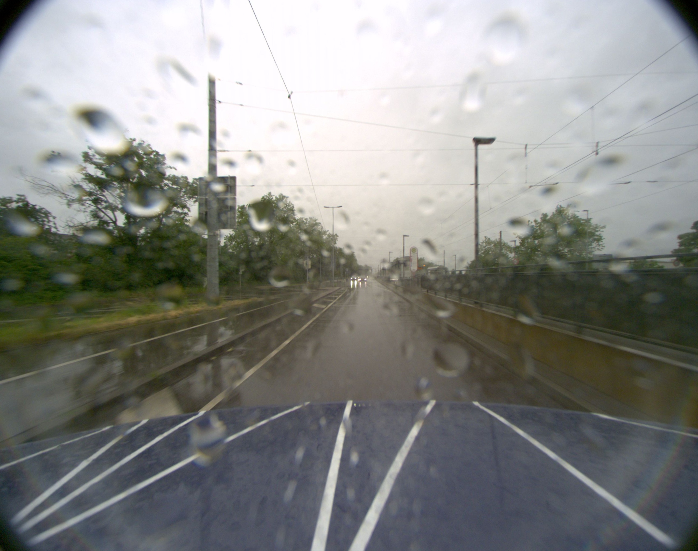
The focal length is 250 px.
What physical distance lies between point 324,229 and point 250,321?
201ft

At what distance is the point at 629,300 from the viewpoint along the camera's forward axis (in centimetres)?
259

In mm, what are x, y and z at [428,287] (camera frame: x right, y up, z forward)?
(3696, -452, 11531)

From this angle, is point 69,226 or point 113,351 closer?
point 113,351

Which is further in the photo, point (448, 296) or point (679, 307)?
point (448, 296)

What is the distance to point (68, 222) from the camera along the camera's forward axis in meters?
18.3

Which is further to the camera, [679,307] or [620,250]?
[620,250]

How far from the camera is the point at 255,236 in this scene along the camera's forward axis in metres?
37.7

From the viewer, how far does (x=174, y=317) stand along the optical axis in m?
8.74

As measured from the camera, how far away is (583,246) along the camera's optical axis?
3710 cm

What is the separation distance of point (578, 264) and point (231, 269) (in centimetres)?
5239

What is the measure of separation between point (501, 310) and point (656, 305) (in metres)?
2.75

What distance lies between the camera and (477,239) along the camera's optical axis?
6.68 meters

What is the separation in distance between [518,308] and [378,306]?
28.0 ft

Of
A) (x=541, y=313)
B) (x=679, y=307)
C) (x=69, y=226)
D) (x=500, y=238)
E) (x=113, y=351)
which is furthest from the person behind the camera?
(x=500, y=238)

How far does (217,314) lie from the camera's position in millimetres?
11632

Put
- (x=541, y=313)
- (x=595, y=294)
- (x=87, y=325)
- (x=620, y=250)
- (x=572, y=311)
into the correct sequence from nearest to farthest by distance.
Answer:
(x=595, y=294) < (x=572, y=311) < (x=541, y=313) < (x=87, y=325) < (x=620, y=250)

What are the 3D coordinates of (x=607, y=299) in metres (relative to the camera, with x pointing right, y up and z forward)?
(2.93, -0.24, 2.79)

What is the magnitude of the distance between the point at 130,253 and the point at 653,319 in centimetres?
2703

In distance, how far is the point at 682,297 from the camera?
2118mm

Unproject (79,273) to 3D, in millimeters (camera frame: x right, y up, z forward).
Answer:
(-18823, 328, 16998)

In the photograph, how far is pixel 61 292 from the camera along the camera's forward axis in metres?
16.0

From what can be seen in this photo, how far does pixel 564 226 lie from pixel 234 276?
173ft
